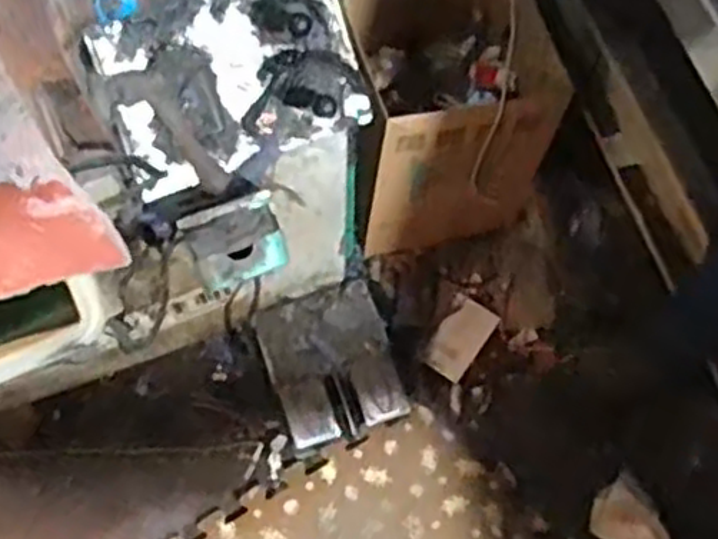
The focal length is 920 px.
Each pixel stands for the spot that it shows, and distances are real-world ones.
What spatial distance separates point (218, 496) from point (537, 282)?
55.9 centimetres

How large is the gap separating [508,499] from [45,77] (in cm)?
102.7

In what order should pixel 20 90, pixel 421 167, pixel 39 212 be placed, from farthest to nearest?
1. pixel 421 167
2. pixel 39 212
3. pixel 20 90

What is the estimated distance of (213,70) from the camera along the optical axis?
2.571 feet

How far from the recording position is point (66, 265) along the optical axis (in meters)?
0.499

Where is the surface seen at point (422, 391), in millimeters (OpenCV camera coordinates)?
(88, 173, 1359)

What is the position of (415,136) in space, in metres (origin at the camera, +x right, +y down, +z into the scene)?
(0.068, -0.167, 1.153)

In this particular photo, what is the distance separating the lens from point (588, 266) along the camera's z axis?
4.597ft

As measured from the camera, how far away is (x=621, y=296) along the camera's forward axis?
1.372m

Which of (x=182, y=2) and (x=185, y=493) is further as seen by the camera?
(x=185, y=493)

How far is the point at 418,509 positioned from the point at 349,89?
683mm

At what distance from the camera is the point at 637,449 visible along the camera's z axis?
130.6cm

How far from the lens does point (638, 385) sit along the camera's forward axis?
131.7 cm

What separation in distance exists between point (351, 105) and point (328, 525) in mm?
673

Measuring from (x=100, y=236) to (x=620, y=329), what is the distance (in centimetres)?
101.4

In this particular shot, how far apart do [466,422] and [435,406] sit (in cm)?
4.8

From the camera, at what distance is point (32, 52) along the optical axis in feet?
1.300

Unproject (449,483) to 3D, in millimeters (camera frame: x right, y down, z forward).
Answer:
(121, 293, 1307)

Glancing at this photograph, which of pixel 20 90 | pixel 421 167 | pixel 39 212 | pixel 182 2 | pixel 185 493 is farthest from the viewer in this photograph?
pixel 185 493

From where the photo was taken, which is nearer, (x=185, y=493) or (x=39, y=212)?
(x=39, y=212)

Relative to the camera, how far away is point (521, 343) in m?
1.381

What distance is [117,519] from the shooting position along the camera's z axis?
51.72 inches

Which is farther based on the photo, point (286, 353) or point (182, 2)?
point (286, 353)
